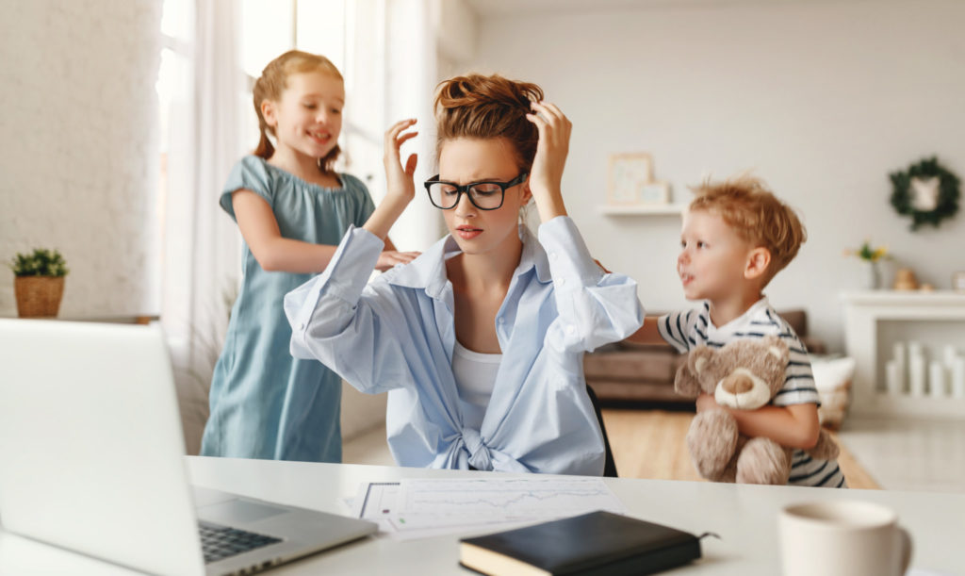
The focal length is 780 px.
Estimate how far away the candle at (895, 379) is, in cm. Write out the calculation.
Edge pixels: (895, 360), (895, 395)
Physical size ~ 25.4 cm
Size in pixels = 395 - 360 = 35 px
Distance = focal length * physical size / size in pixels = 780 * 25.4 / 35 = 566.1 cm
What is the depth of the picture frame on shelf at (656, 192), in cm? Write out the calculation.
Edge pixels: (638, 194), (671, 194)
Physical size ~ 27.3 cm
Size in pixels = 671 - 638 = 33 px
Distance = focal length * physical size / size in pixels = 780 * 27.3 / 33 = 645.3 cm
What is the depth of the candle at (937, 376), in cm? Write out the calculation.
Edge pixels: (937, 360), (938, 397)
Physical size ~ 26.5 cm
Size in pixels = sqrt((938 - 937)**2 + (397 - 360)**2) = 37 px
Distance = focal length * physical size / size in pixels = 780 * 26.5 / 37 = 558.6 cm
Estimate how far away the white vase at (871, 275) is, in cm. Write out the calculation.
Edge pixels: (872, 261), (873, 289)
Physical size ~ 21.8 cm
Size in pixels = sqrt((873 - 872)**2 + (289 - 261)**2) = 28 px
Distance = focal length * physical size / size in pixels = 780 * 21.8 / 28 = 607.3 cm
